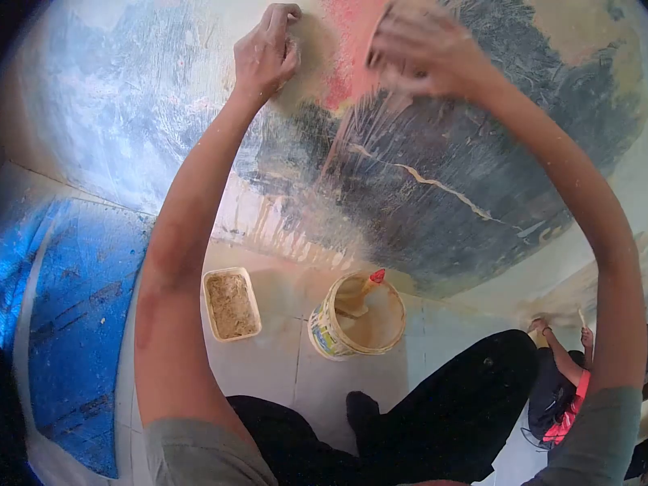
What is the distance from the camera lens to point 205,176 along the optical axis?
0.217 metres

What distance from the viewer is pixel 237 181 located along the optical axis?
1.564 ft

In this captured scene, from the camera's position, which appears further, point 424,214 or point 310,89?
point 424,214

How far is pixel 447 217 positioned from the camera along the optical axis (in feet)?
1.565

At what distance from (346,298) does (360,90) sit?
0.466 m

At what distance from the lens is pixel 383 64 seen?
0.853 feet

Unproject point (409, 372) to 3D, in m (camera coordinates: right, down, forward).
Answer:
(0.244, 0.379, 0.625)

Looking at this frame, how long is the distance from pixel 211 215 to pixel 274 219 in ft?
1.063

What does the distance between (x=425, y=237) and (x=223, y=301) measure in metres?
0.502

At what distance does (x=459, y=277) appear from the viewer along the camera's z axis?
26.17 inches

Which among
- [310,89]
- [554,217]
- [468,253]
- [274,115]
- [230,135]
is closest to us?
[230,135]

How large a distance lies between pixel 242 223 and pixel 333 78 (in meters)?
0.405

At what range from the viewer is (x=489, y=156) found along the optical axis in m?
0.339

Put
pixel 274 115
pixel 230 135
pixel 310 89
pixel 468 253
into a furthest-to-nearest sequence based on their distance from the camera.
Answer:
pixel 468 253
pixel 274 115
pixel 310 89
pixel 230 135

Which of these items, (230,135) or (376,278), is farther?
(376,278)

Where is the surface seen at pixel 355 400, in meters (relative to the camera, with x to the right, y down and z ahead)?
(0.075, 0.407, 0.547)

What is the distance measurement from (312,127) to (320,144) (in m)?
0.035

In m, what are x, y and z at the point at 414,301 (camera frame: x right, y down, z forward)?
(0.289, 0.190, 0.751)

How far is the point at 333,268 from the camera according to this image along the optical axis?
0.691 metres

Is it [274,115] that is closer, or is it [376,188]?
[274,115]

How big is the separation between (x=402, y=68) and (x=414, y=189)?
22.8 centimetres

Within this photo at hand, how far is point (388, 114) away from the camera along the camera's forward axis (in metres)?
0.325

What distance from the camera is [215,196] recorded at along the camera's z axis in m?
0.239
